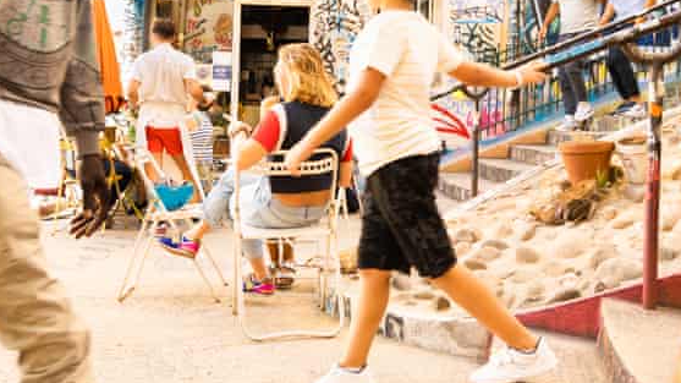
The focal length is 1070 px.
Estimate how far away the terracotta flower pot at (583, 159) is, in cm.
662.5
